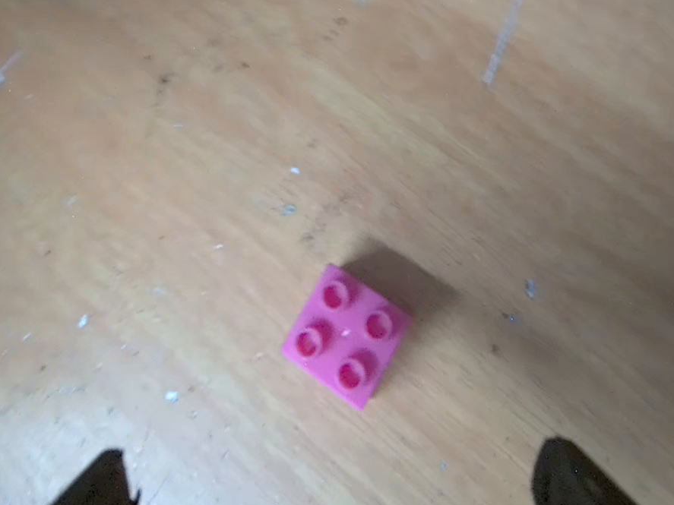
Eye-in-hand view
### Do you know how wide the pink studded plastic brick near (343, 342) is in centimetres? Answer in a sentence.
I'd say 3.1 centimeters.

